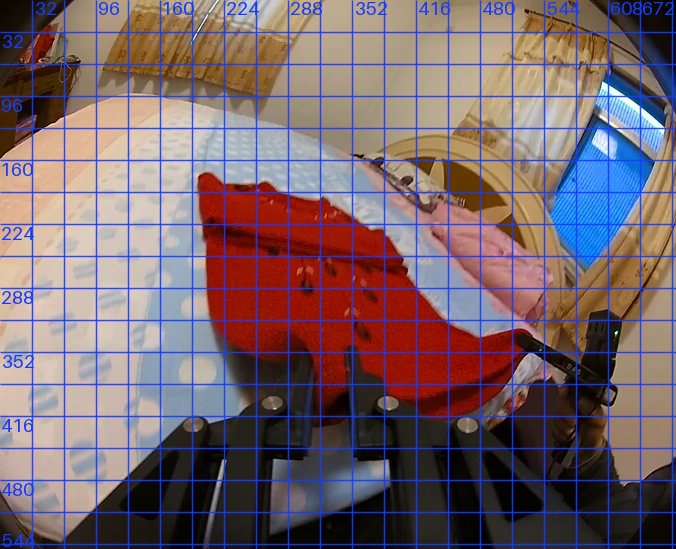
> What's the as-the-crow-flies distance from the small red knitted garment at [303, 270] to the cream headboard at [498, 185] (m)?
approximately 1.326 m
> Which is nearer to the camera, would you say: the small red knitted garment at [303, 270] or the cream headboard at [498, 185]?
the small red knitted garment
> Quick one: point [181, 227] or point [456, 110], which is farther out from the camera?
point [456, 110]
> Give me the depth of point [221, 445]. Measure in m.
approximately 0.060 m
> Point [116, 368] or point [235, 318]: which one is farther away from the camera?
point [235, 318]
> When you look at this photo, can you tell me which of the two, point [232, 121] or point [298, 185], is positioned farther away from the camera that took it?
point [232, 121]
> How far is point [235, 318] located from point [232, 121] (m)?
approximately 1.001 m
